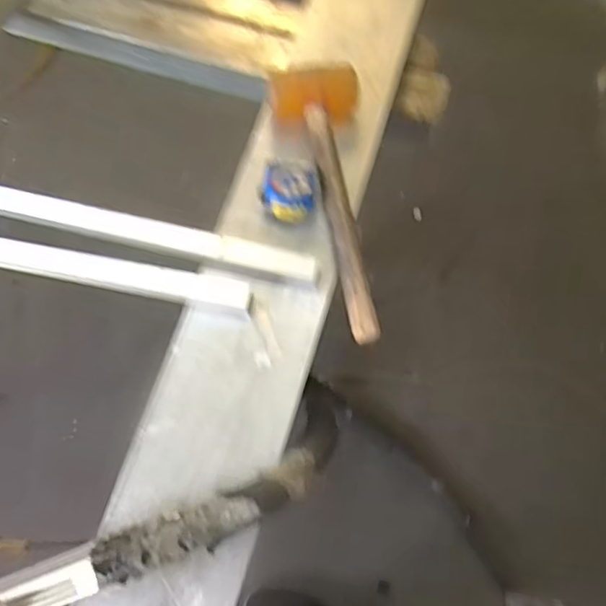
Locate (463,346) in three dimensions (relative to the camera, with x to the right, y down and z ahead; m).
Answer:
(0.367, 0.100, 1.315)

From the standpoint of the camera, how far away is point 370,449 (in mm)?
1143

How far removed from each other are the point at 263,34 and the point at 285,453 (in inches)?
24.08

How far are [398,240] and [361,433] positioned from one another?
0.502 metres

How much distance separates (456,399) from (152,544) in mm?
925

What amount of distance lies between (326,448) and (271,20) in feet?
2.038

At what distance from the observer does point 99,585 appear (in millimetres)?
506

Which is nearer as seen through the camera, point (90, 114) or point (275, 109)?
point (275, 109)

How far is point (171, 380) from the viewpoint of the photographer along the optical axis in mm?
616

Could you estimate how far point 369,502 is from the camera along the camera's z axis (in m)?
1.119

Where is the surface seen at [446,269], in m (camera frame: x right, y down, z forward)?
(0.334, -0.078, 1.342)

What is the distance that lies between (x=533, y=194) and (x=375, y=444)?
717 mm

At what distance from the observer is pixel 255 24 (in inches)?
33.66

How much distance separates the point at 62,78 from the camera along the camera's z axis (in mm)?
1451

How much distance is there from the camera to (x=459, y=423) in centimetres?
129.1

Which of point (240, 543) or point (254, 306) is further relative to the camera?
point (254, 306)

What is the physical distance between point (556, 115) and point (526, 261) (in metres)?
0.447

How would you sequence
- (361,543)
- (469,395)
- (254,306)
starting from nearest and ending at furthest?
(254,306), (361,543), (469,395)

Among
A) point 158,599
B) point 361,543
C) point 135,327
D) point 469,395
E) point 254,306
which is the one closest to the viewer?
point 158,599

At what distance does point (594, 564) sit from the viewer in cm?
120.3

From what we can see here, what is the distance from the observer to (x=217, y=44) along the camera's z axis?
0.865 m

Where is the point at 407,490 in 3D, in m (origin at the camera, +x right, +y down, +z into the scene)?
(0.206, 0.370, 1.136)

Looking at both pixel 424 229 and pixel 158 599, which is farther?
pixel 424 229
